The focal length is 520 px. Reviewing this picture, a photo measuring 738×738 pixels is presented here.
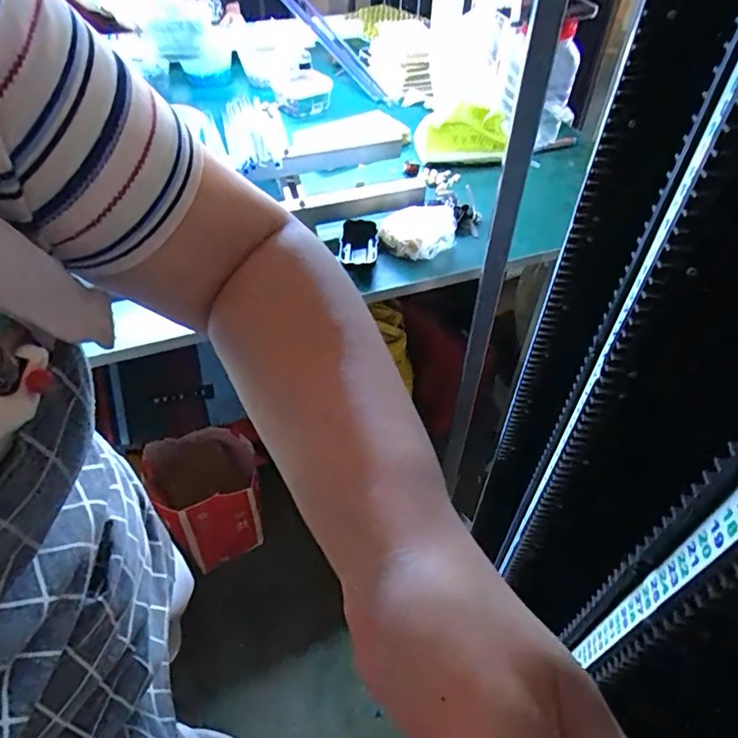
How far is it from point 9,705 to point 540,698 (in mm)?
299

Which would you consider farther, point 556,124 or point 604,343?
point 556,124

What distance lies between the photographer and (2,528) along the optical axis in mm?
223

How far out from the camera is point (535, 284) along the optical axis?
3.633ft

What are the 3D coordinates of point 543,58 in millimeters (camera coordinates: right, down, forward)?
(158, -282, 472)

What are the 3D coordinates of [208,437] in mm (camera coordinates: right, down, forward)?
(-369, 157, 1200)

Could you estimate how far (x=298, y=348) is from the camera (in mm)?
254

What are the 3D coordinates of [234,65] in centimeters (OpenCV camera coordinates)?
(-33.3, -75.2, 129.1)

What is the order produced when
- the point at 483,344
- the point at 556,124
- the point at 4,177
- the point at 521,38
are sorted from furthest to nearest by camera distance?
the point at 556,124 > the point at 521,38 > the point at 483,344 > the point at 4,177

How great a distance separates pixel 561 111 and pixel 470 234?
454 mm

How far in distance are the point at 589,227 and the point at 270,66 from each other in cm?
120.3

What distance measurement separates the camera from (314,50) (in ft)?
4.40

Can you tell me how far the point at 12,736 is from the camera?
0.905ft

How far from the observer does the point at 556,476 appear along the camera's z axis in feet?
1.41

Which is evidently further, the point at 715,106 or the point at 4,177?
the point at 715,106

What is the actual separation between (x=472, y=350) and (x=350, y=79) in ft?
2.80

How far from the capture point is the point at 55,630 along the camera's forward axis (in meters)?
0.32

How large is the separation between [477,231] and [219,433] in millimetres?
737

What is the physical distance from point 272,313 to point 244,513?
0.99m

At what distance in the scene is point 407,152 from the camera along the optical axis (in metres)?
0.97

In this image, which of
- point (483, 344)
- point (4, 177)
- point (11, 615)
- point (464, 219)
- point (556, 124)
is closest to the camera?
point (4, 177)

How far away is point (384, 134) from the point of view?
3.635 feet

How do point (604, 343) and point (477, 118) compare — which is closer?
point (604, 343)
